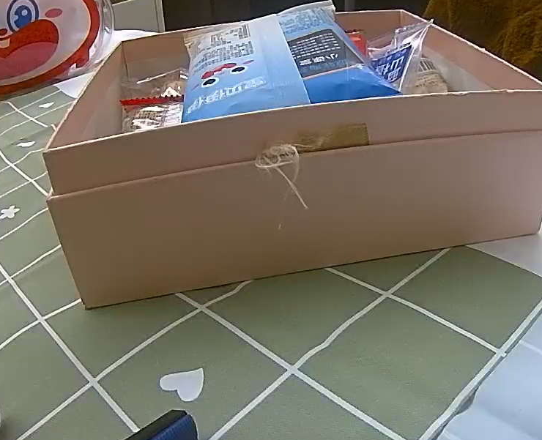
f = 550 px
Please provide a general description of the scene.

An open, pale pink box filled with packaged items, including blue packets and smaller clear wrappers, rests on a green covering with white lines. A round, red-rimmed object bearing a cartoon face is partly visible at the upper left. A dark object protrudes into view at the bottom edge.

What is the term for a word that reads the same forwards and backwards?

Such a word is called a palindrome.

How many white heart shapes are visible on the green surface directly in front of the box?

There is one white heart shape in front of the box.

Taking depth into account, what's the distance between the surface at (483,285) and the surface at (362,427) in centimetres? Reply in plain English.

8.1 cm or so.

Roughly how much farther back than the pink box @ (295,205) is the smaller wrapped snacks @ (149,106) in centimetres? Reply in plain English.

8.7 cm behind.

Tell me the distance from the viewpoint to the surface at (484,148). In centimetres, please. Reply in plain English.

Around 19.7 cm.

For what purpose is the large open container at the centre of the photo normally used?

Storing or holding items.

